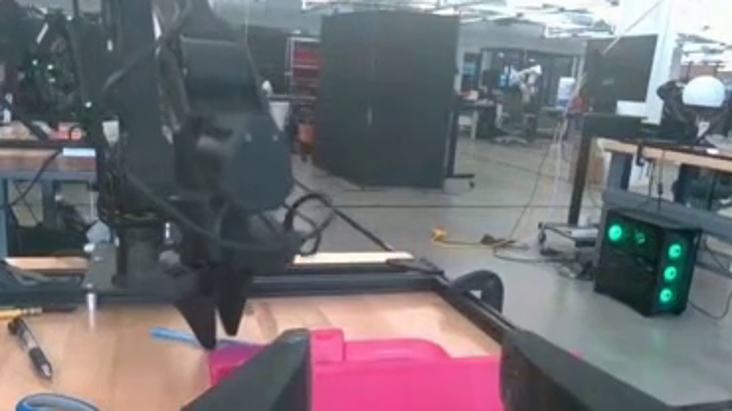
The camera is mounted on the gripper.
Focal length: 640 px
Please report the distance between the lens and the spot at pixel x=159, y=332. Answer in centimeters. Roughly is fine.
62 cm.

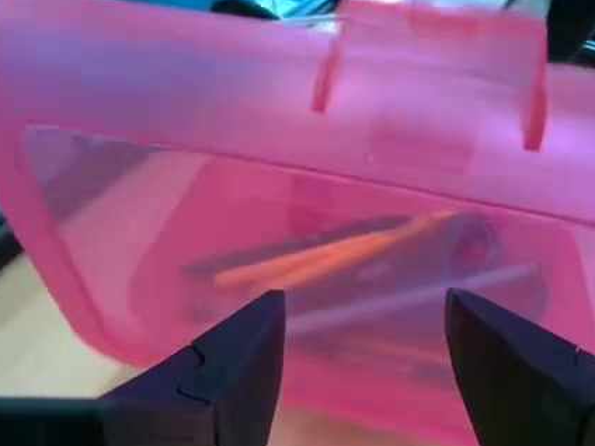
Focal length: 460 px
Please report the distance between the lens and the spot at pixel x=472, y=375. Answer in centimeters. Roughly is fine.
9 cm.

